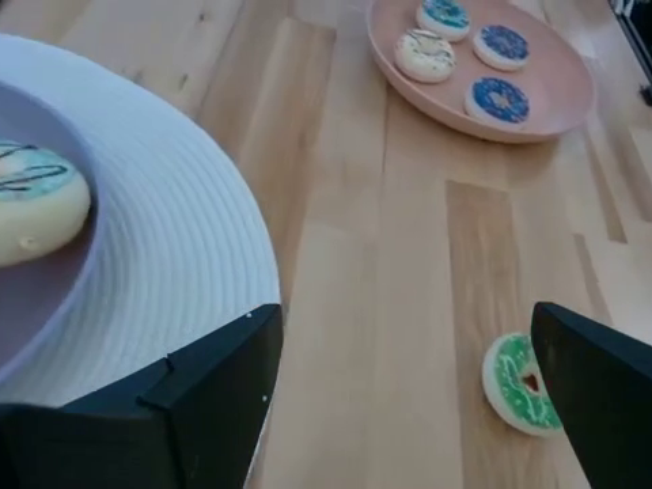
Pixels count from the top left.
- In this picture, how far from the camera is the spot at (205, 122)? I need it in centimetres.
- About 27.9cm.
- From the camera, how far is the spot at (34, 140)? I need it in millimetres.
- About 231mm.
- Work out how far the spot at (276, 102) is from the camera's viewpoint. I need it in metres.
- About 0.299m.
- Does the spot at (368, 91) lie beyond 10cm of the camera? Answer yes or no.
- Yes.
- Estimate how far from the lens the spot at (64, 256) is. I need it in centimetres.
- About 20.4cm.
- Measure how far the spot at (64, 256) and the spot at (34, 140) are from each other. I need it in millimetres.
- About 69mm.
